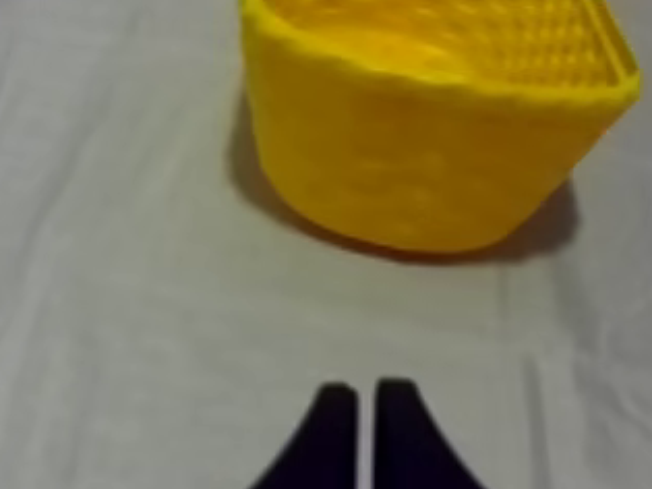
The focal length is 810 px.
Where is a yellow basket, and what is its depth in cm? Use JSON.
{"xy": [458, 48], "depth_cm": 49.4}
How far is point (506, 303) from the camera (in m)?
0.370
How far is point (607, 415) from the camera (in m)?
0.339
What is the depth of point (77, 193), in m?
0.352
